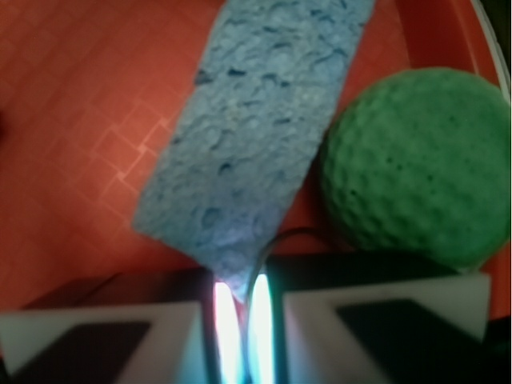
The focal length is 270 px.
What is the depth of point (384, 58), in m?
0.071
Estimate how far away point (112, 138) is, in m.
0.063
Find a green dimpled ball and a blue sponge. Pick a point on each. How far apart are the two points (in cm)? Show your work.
Green dimpled ball: at (416, 160), depth ≈ 4.1 cm
Blue sponge: at (256, 128), depth ≈ 6.0 cm
Offset across the image ≈ 2.7 cm
Depth offset = 6.0 − 4.1 = 1.9 cm
Straight-line distance = √(offset across the image² + depth offset²) = √(2.7² + 1.9²) = 3.3 cm
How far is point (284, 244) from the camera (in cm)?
6.9
